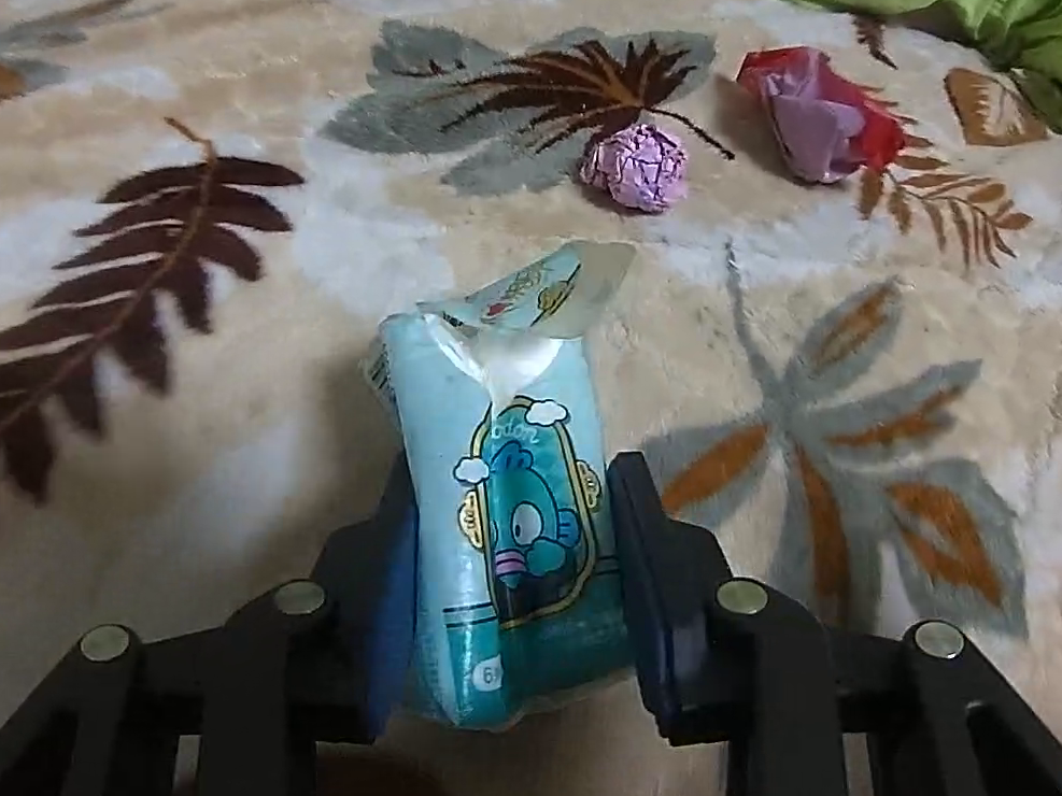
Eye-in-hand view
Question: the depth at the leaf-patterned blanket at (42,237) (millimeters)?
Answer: Around 156 mm

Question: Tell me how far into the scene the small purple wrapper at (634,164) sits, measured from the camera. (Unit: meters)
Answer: Around 0.202 m

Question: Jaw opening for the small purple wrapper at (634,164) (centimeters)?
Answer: Around 3.4 cm

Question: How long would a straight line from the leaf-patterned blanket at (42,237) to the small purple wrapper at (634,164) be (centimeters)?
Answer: Around 18.3 cm

